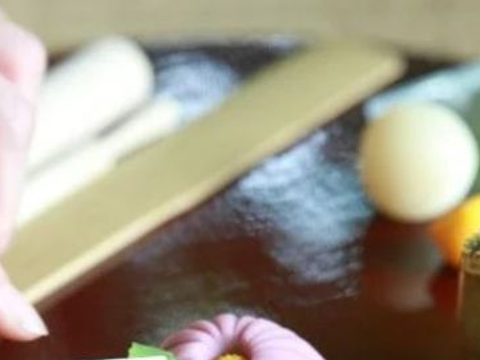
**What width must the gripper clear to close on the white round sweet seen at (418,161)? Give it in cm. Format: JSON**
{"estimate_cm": 3.2}

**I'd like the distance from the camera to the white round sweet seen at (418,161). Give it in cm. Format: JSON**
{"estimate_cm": 60.7}

